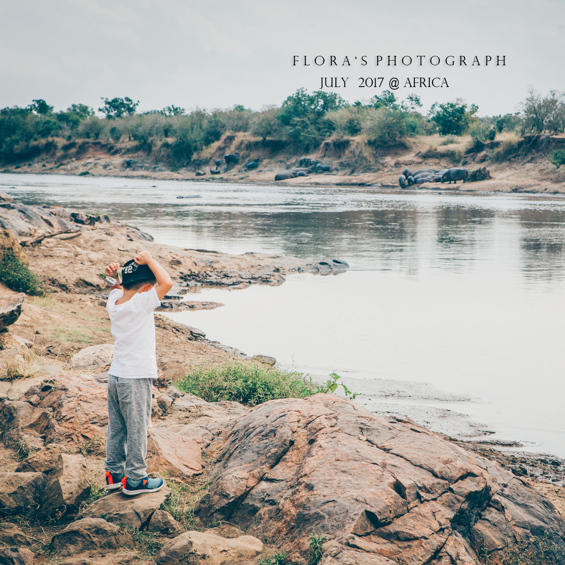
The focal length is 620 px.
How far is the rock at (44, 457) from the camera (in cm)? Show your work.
Opposite edges: (16, 471), (65, 448)
Real size: about 33.6 cm
Size in the image = sqrt((65 - 16)^2 + (471 - 448)^2) = 54 px
Distance = focal length * real size / size in the image = 620 * 33.6 / 54 = 385.8 cm
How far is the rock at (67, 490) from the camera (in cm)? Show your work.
Opposite edges: (73, 454), (62, 516)
Real size: about 35.4 cm
Size in the image = sqrt((73 - 62)^2 + (516 - 454)^2) = 63 px
Distance = focal length * real size / size in the image = 620 * 35.4 / 63 = 348.4 cm
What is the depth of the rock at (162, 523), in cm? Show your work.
Opposite edges: (147, 525), (181, 525)
Real size: about 18.8 cm
Size in the image = 181 - 147 = 34 px
Distance = focal length * real size / size in the image = 620 * 18.8 / 34 = 342.8 cm
